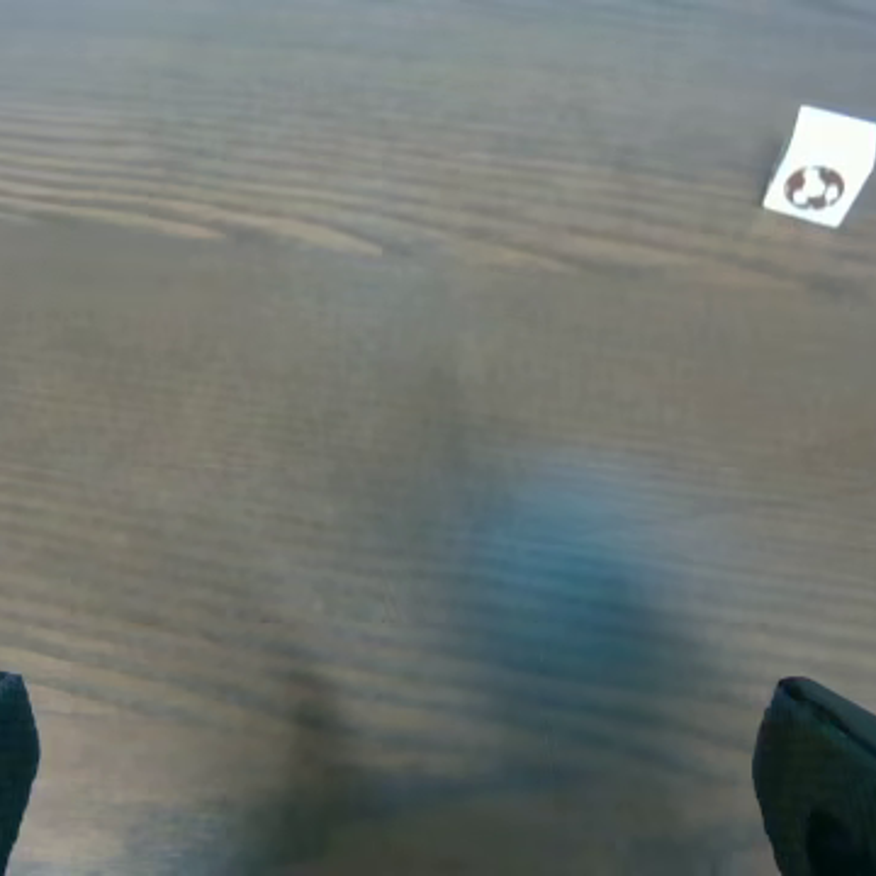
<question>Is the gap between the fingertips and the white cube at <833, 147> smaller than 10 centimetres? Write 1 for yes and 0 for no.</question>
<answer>0</answer>
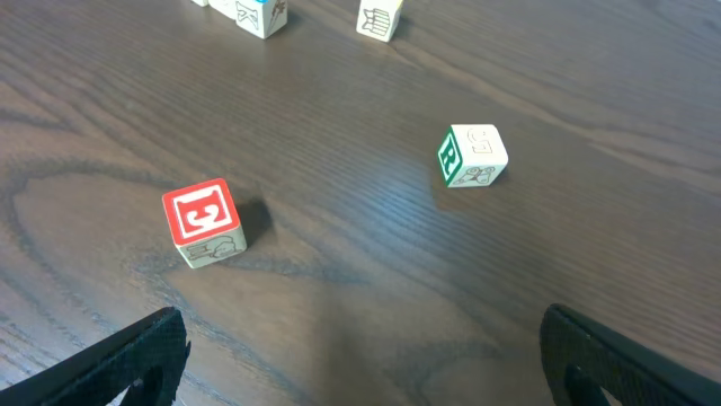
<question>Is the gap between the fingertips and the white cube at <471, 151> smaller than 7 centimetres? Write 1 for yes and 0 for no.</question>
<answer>0</answer>
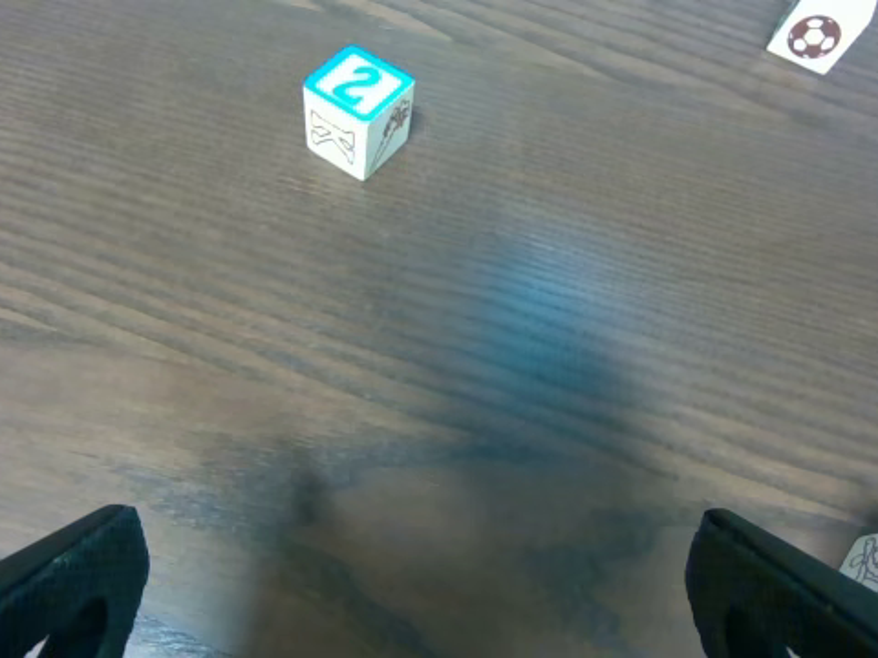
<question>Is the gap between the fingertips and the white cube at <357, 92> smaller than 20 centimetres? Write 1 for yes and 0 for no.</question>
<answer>1</answer>
